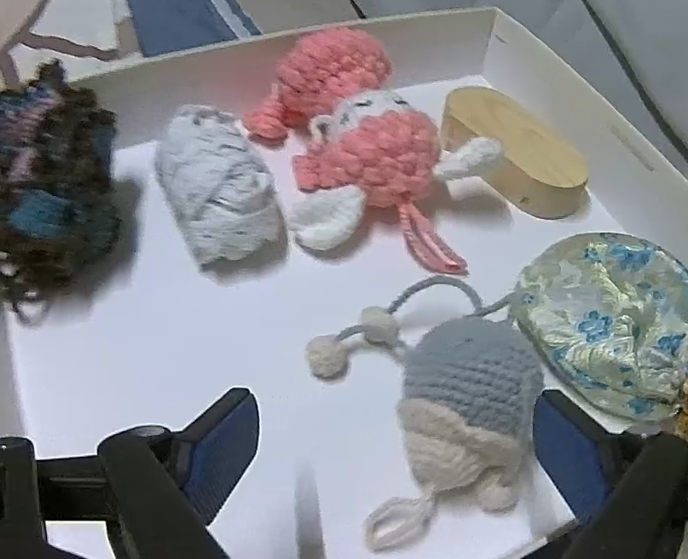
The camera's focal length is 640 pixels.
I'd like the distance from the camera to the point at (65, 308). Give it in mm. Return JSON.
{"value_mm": 258}
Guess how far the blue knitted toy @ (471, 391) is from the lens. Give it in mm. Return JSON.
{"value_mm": 198}
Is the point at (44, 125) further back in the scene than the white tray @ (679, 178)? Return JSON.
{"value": false}
